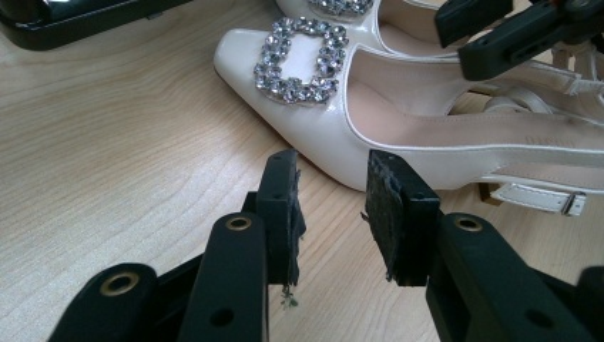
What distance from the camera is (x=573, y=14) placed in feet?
0.45

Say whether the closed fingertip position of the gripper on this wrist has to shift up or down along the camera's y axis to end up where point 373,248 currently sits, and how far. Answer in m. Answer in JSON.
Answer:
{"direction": "down", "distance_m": 0.036}

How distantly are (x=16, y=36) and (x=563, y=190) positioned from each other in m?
0.29

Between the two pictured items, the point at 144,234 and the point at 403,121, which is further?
the point at 403,121

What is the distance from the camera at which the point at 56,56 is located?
6.13 inches

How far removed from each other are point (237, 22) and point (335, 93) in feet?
0.34

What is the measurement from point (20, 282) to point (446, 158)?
0.19m

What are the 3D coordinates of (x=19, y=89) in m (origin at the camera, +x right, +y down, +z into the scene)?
(-0.132, -0.038, 0.143)

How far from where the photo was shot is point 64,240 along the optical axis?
125 millimetres

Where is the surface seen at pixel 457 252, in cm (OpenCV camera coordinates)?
(3.1, 1.6, 6.2)

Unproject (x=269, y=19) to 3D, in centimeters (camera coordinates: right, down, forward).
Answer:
(-2.3, -10.9, 22.1)

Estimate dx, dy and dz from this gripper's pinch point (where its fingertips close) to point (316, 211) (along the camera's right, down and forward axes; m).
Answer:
(-0.001, 0.015, 0.057)

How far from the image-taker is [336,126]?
0.15 meters

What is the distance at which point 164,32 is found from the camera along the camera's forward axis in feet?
0.61

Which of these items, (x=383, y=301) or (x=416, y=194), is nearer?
(x=416, y=194)

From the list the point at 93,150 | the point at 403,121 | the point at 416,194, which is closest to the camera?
the point at 416,194

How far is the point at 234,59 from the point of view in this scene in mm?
158

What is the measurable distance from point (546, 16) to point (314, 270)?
0.16 metres

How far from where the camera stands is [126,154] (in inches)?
5.81

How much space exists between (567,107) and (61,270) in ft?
0.84

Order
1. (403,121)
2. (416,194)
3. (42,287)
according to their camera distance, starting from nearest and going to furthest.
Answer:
(416,194)
(42,287)
(403,121)

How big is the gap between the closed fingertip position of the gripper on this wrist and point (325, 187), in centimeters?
6.6

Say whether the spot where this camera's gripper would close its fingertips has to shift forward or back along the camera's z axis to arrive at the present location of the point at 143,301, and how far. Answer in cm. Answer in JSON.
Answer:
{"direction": "back", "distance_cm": 6.0}

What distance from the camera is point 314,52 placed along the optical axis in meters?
0.16

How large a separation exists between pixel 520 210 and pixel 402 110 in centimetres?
12.1

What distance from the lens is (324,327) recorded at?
0.15 metres

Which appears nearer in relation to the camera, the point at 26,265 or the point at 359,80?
the point at 26,265
